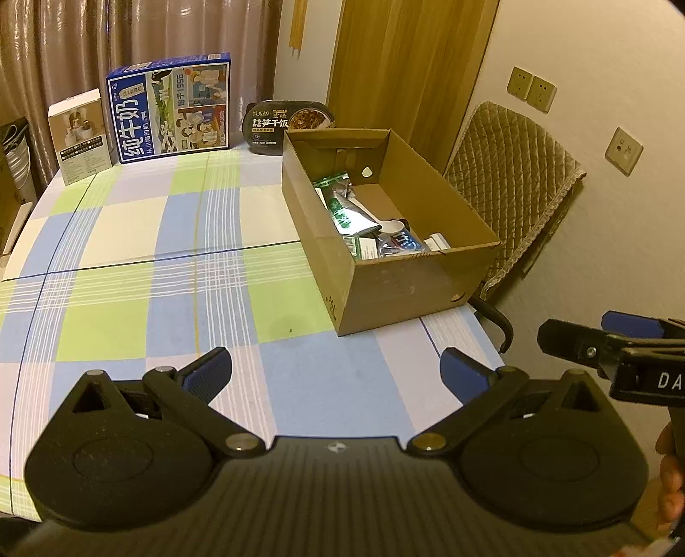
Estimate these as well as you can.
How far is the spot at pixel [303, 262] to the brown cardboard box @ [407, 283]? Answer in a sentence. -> The distance from the spot at pixel [303, 262] to the brown cardboard box @ [407, 283] is 0.185 m.
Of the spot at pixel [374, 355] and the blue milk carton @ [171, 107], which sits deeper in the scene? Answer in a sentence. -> Between the spot at pixel [374, 355] and the blue milk carton @ [171, 107], the greater distance from the camera belongs to the blue milk carton @ [171, 107].
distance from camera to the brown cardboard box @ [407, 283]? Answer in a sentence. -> The distance between the lens and the brown cardboard box @ [407, 283] is 0.366 m.
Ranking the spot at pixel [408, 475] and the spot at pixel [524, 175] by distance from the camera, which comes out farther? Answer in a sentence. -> Depth comparison of the spot at pixel [408, 475] and the spot at pixel [524, 175]: the farther is the spot at pixel [524, 175].
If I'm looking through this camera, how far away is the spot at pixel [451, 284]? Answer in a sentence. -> The z-distance from the camera to the spot at pixel [451, 284] is 0.406 m.
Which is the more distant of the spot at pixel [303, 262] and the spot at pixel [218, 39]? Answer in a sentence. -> Comparing the spot at pixel [218, 39] and the spot at pixel [303, 262], the more distant object is the spot at pixel [218, 39].
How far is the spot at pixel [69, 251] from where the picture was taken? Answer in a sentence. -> The distance between the lens and the spot at pixel [69, 251] is 0.418 m.
